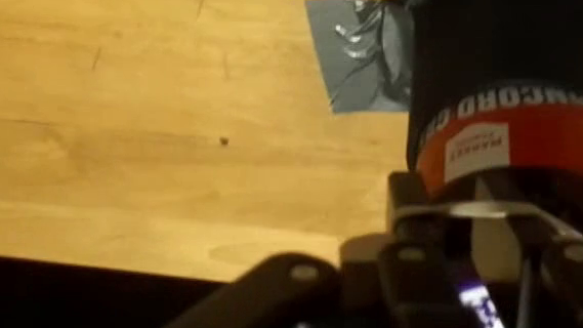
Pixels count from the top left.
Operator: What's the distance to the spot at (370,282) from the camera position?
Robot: 12.5cm
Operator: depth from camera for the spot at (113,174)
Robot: 44.1cm
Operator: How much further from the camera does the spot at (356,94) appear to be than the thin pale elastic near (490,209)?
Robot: 18.6cm
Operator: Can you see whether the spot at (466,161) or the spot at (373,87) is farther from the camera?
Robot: The spot at (373,87)
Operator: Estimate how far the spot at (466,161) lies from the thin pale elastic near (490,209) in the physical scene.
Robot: 6.2cm
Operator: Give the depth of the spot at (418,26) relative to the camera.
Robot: 28.9cm
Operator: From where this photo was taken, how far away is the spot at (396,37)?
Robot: 31.4cm
